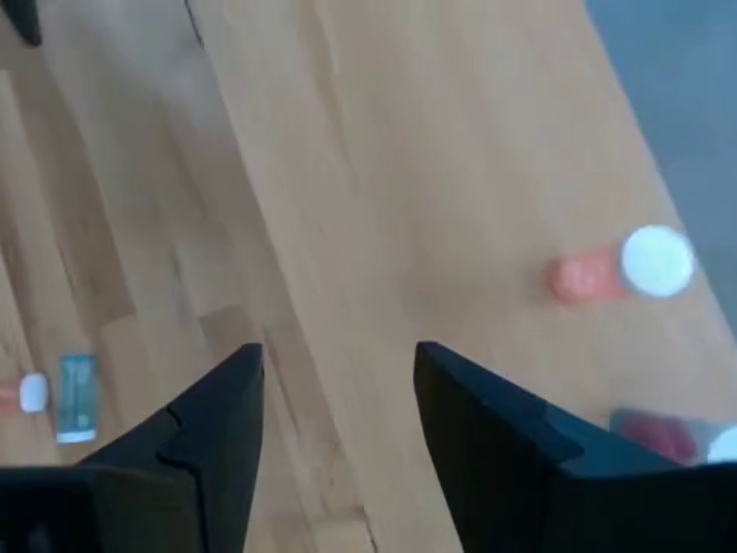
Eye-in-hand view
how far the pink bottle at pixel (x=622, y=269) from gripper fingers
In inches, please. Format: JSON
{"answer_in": 5.3}
